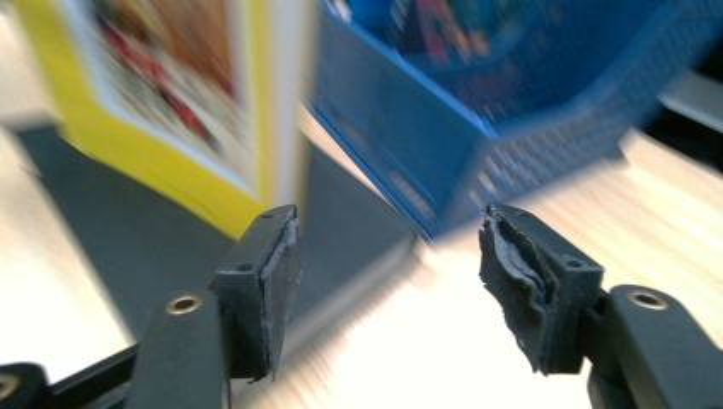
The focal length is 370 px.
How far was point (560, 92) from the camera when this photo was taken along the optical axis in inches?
15.17

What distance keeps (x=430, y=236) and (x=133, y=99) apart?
19.1 centimetres

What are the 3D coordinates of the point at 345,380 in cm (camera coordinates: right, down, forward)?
(-0.8, 8.9, 18.6)

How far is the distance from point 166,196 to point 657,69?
0.34m

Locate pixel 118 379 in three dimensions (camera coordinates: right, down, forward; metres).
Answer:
(-0.040, 0.029, 0.061)

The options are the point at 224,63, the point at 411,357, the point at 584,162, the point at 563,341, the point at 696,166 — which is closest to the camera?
the point at 563,341

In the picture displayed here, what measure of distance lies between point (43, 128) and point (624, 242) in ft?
1.39

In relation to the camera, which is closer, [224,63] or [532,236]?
[532,236]

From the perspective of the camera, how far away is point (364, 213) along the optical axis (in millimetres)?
222

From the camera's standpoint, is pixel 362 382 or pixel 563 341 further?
pixel 362 382

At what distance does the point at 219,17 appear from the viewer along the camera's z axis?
0.13 m

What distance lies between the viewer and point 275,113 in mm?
142

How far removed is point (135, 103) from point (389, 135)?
0.15 meters

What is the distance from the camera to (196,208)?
20.5 cm

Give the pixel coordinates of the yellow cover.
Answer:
[169, 103]

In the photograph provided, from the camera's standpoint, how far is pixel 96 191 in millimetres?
209

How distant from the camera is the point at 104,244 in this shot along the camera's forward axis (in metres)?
0.19

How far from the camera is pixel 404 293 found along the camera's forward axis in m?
0.23
